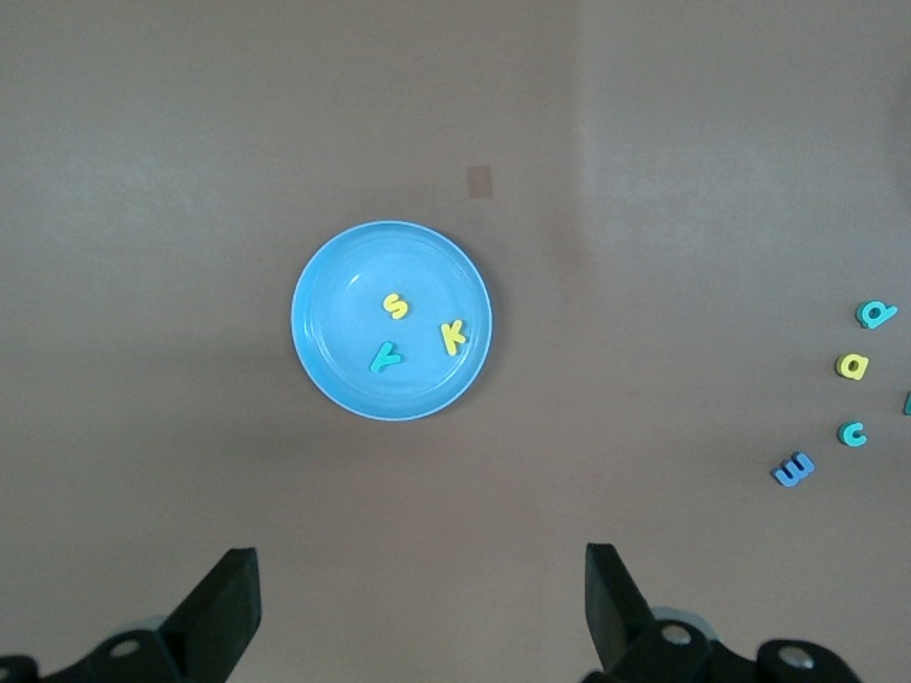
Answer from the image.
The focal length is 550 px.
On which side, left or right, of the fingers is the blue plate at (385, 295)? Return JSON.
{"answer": "left"}
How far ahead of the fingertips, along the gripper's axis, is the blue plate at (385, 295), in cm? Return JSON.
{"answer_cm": 40.2}
